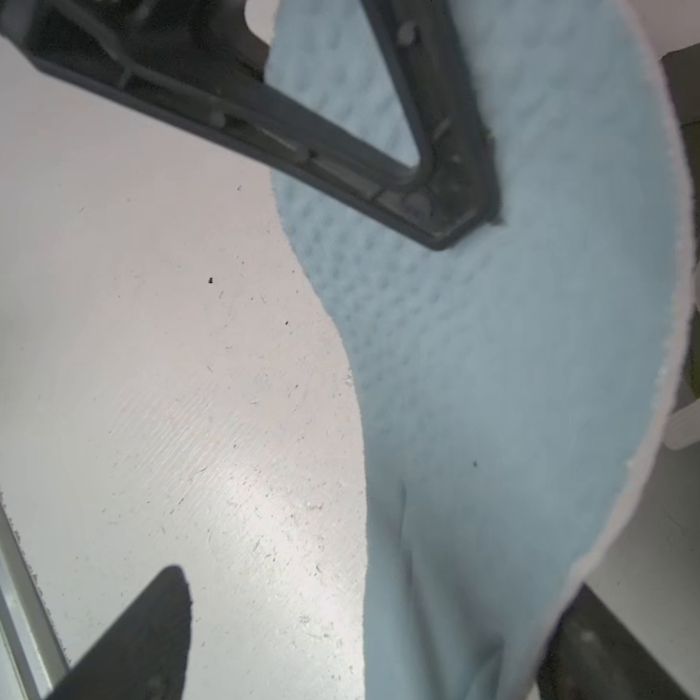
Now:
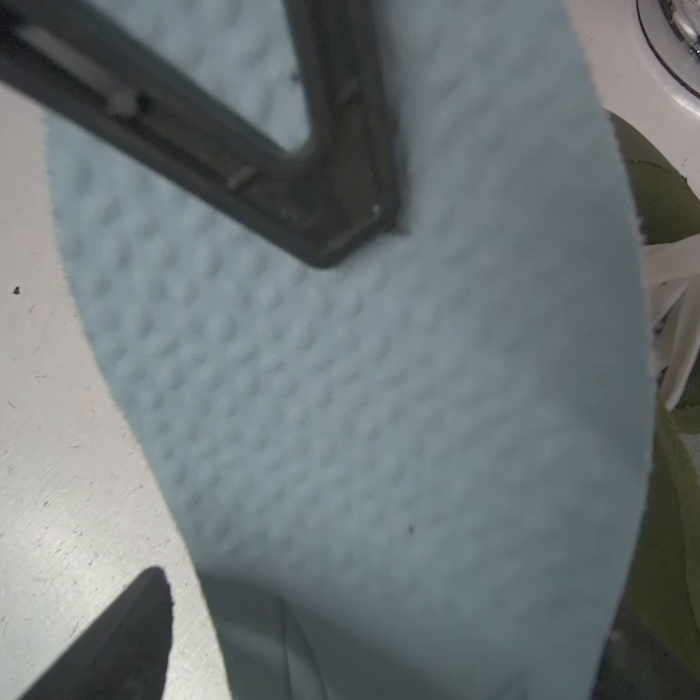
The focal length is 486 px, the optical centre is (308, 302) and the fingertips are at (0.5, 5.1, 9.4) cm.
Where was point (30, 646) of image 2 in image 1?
[227, 552]
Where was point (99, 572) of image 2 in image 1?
[273, 502]
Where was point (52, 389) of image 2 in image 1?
[237, 357]
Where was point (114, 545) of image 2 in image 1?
[283, 483]
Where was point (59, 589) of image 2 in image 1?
[245, 512]
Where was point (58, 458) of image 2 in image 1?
[242, 411]
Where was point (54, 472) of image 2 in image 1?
[240, 422]
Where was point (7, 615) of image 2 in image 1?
[211, 528]
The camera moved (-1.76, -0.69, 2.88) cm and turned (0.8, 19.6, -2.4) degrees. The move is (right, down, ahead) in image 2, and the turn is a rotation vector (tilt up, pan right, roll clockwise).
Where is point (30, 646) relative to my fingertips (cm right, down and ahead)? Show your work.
Match in image 1: (227, 552)
Lens distortion: small
Corrected for the turn = (227, 552) rotated by (-0.8, -19.6, 2.4) degrees = (24, 587)
Shift in y = 587 − 646 = -59 px
Pixels from centre = 587 − 302 = 285 px
Depth = (focal length × move down − pixels from centre × move ahead) / shift = (486 × (-0.69) − 285 × 2.88) / (-59) = (-335.34 − 820.8) / (-59) = -1156.14 / (-59) = 19.6 cm
Right of the camera ≈ -11.3 cm
Down from the camera ≈ 12.9 cm
Offset = (right, down, depth) − fingertips = (-11.3, 12.9, 19.6) − (0.5, 5.1, 9.4) = (-11.8, 7.8, 10.2) cm
Is that point where the fingertips would close? no
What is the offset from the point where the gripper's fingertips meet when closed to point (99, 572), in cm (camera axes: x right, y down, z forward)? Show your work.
Match in image 1: (273, 502)
Lens distortion: small
Corrected for the turn = (273, 502) rotated by (-0.8, -19.6, 2.4) degrees = (84, 524)
Shift in y = 524 − 572 = -48 px
Pixels from centre = 524 − 302 = 222 px
Depth = (focal length × move down − pixels from centre × move ahead) / shift = (486 × (-0.69) − 222 × 2.88) / (-48) = (-335.34 − 639.36) / (-48) = -974.7 / (-48) = 20.3 cm
Right of the camera ≈ -8.8 cm
Down from the camera ≈ 10.5 cm
Offset = (right, down, depth) − fingertips = (-8.8, 10.5, 20.3) − (0.5, 5.1, 9.4) = (-9.3, 5.4, 10.9) cm
Is that point where the fingertips would close? no
